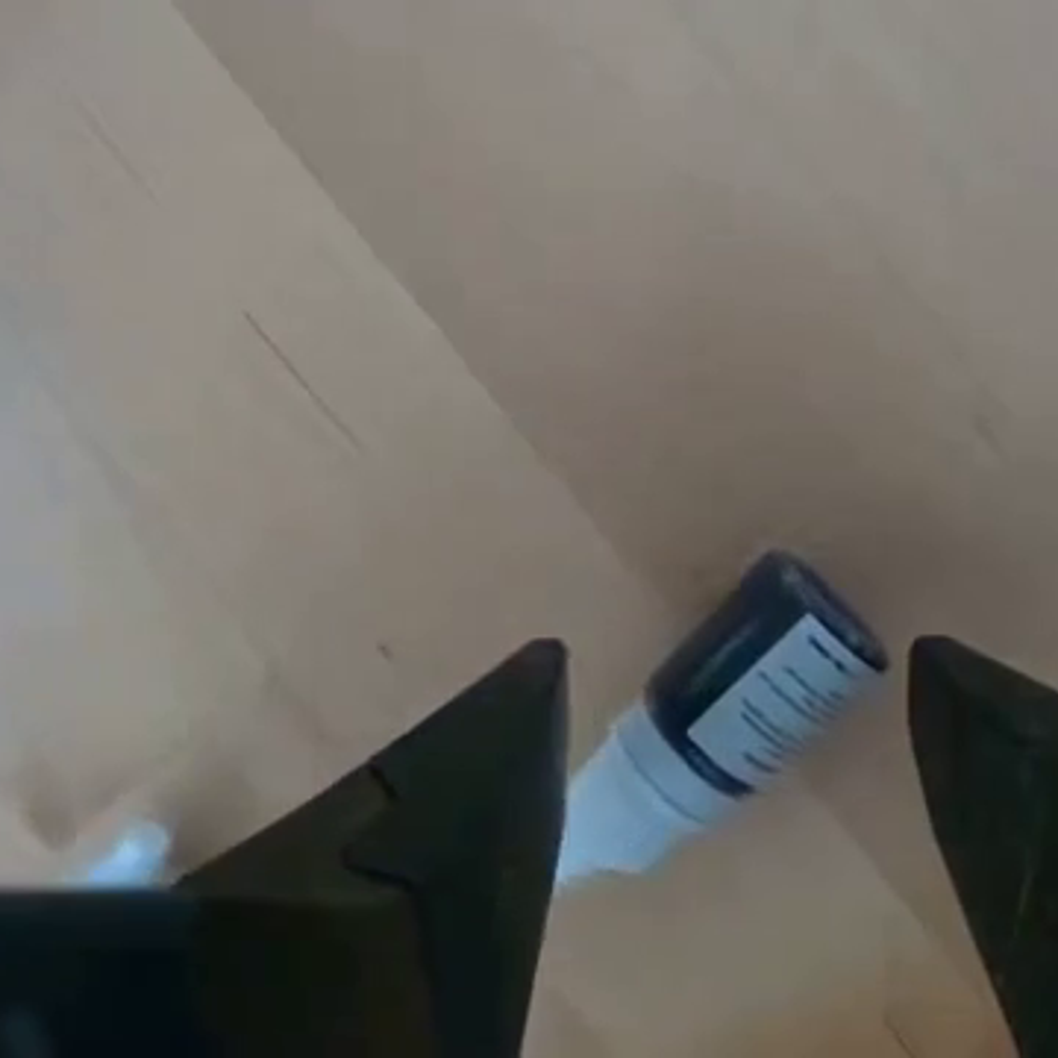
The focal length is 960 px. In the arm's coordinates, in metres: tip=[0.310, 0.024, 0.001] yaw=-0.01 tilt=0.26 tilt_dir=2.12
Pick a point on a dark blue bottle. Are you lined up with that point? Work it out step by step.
Dark blue bottle: at (765, 683)
Going straight down, the gripper lands at: (731, 689)
Error right in the picture ≈ 0.004 m
Error up in the picture ≈ 0.003 m
Picture right, in the arm's axes = (cos(yaw), sin(yaw)) = (cos(-0.01), sin(-0.01)) = (1.000, -0.010)
Picture up, in the arm's axes = (-sin(yaw), cos(yaw)) = (0.010, 1.000)
Move = error right × picture right + error up × picture up = 0.004 × (1.000, -0.010) + 0.003 × (0.010, 1.000) = (0.004, 0.003) m
New position = tip + move = (0.310, 0.024) + (0.004, 0.003) = (0.314, 0.027) m
Length of the move = √(0.004² + 0.003²) = 0.005 m
Lined up (within 0.02 m)? 0.005 < 0.02, so yes
